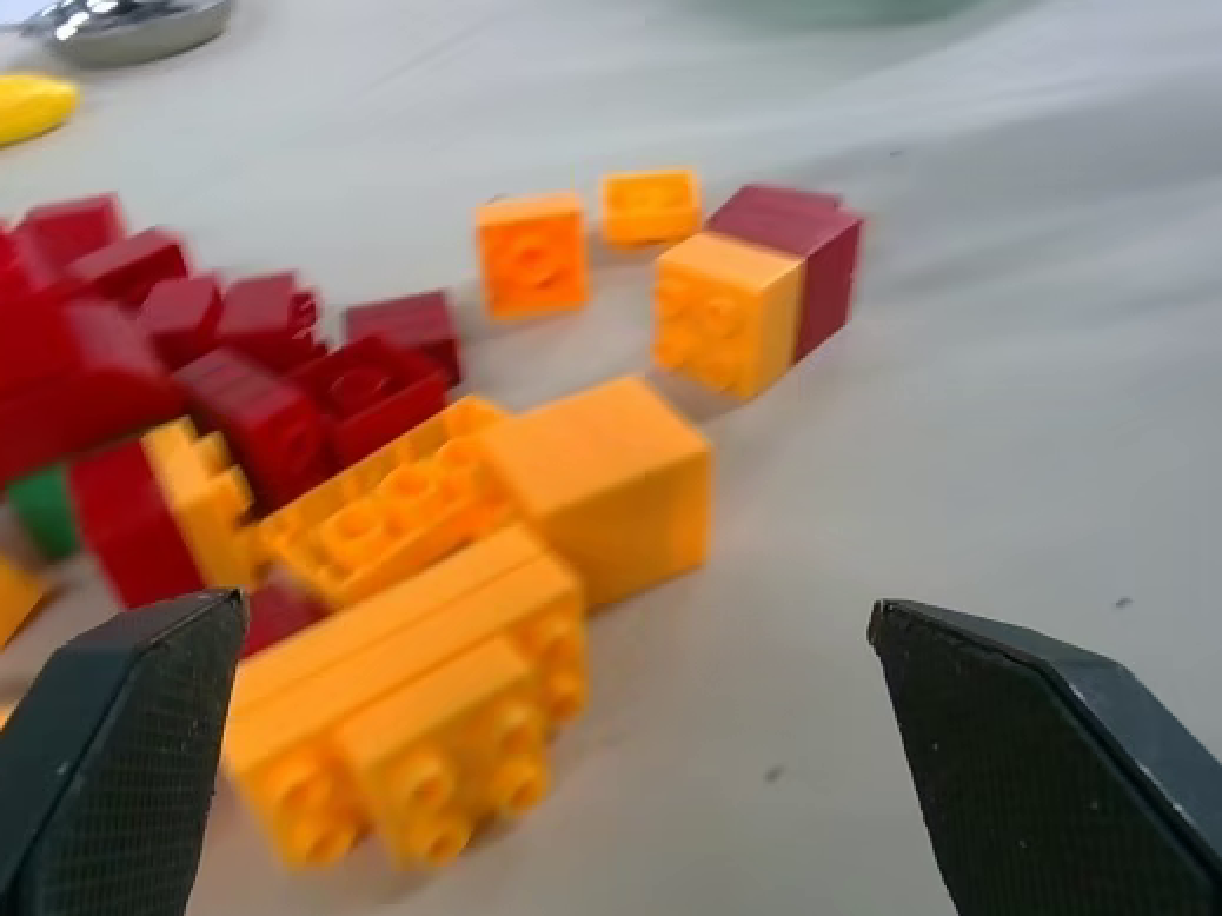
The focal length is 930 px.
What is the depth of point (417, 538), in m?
0.188
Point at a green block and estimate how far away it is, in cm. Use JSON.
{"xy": [41, 500], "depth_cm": 21.6}
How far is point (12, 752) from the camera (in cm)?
6.5
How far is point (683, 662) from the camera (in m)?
0.177
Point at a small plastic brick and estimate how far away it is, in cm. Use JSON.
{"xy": [533, 257], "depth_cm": 27.2}
